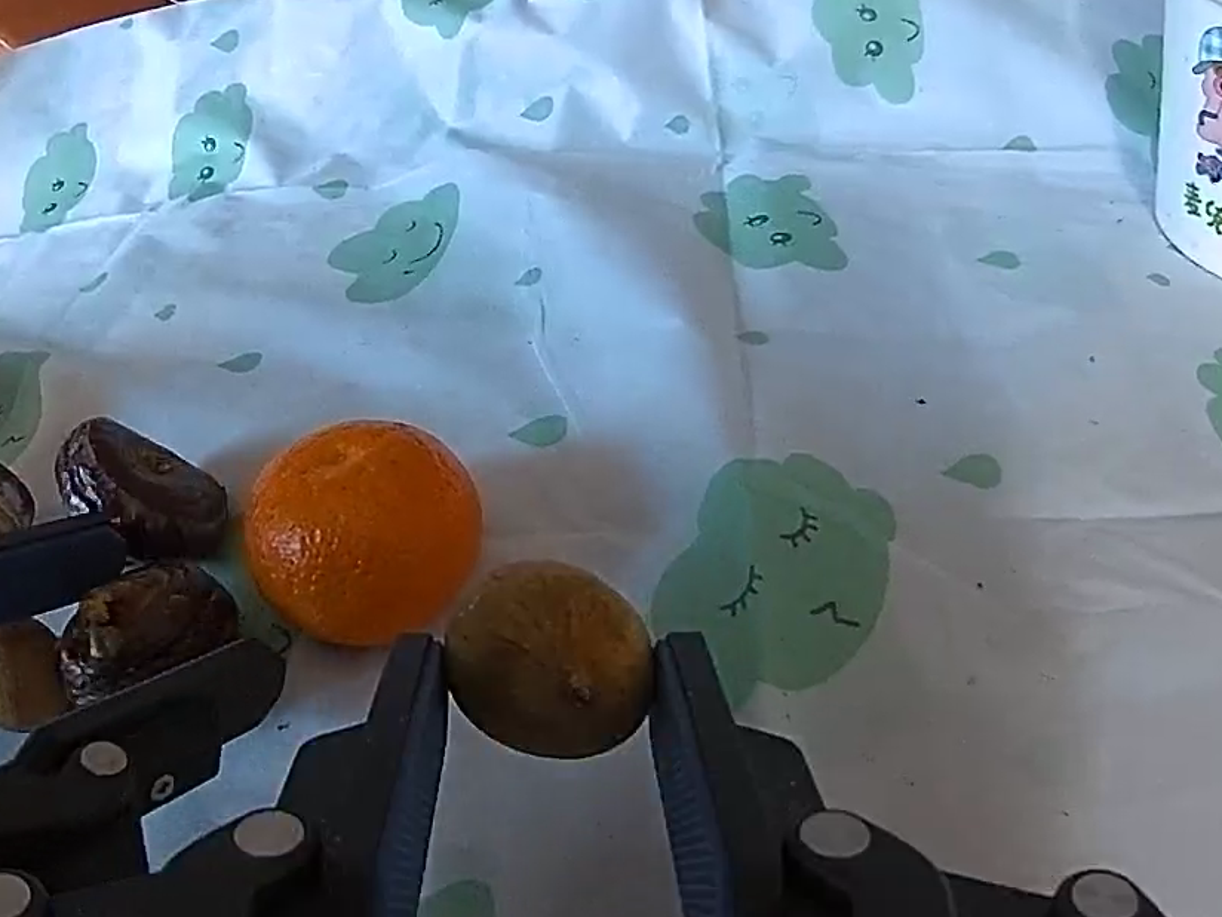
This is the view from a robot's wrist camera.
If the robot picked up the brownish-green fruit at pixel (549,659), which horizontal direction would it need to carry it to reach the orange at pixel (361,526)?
left
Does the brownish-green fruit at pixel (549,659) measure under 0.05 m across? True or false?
true
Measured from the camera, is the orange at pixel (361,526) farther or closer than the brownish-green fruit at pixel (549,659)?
farther
